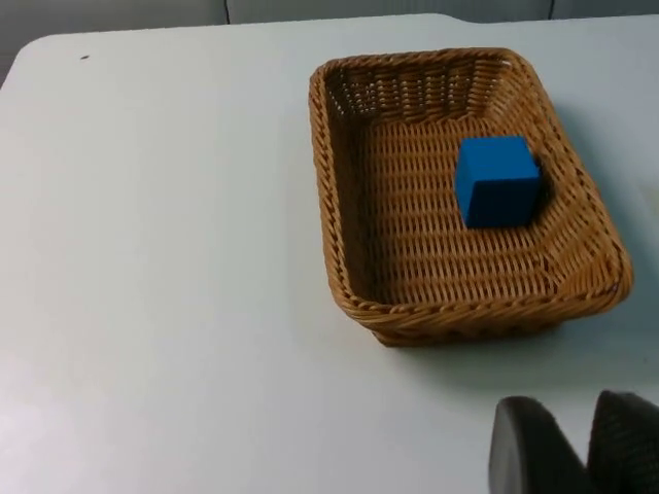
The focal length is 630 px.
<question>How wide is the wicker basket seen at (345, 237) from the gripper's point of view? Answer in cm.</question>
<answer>19.8</answer>
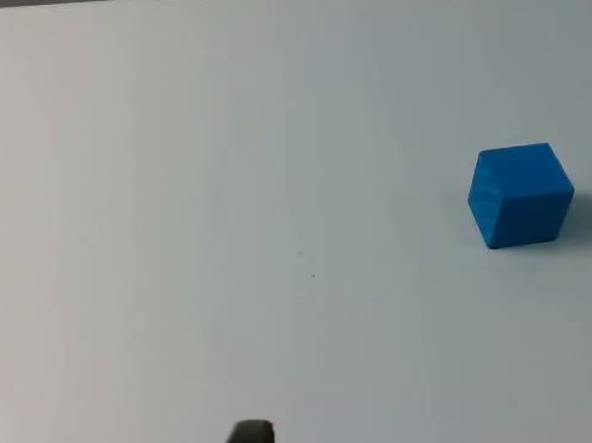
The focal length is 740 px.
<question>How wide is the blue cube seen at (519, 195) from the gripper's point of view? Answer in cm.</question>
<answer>7.6</answer>
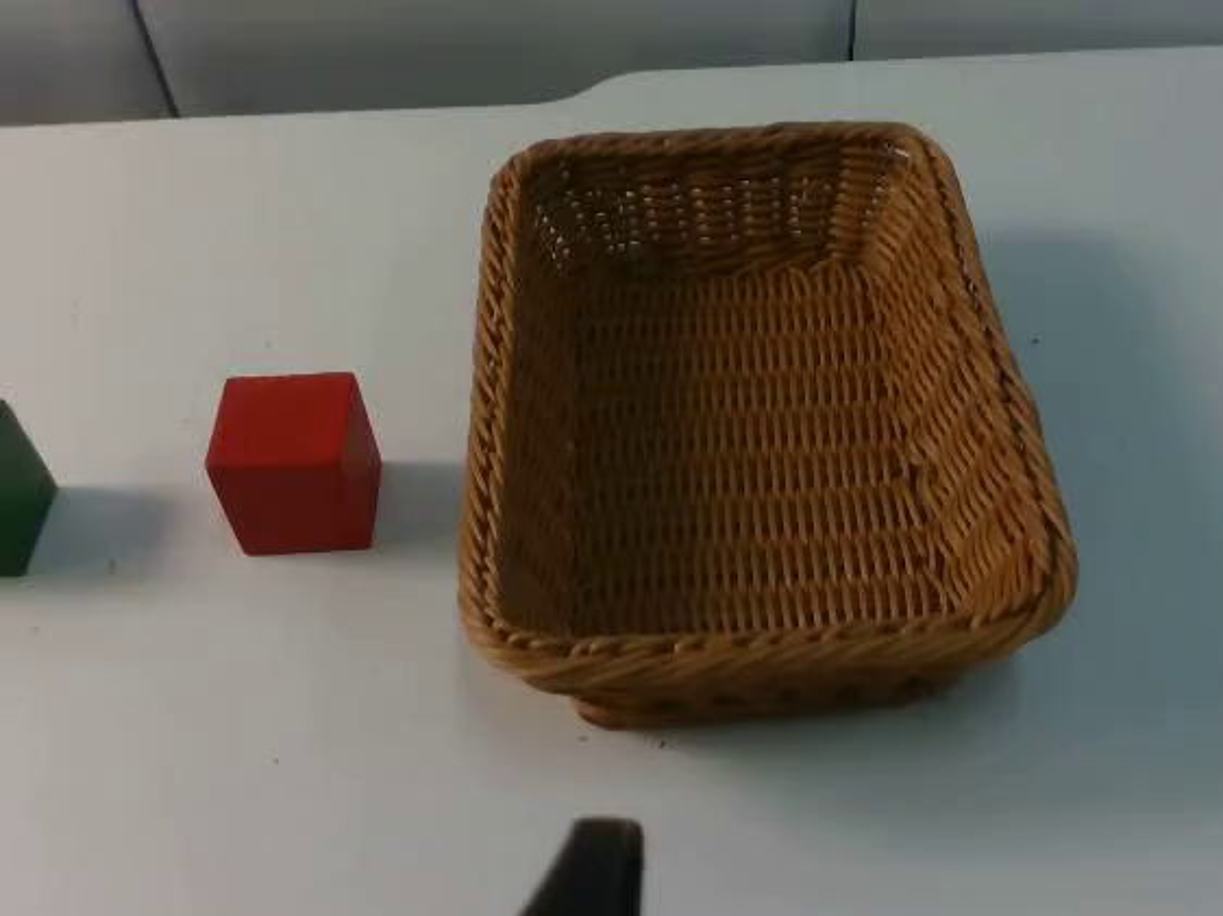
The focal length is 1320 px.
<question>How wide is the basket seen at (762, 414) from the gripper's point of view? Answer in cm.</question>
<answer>20.0</answer>
